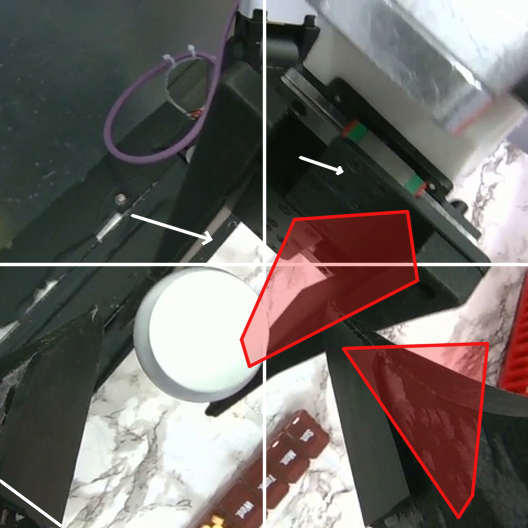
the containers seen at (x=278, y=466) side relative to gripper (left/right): Right
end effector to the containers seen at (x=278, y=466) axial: 0.03m
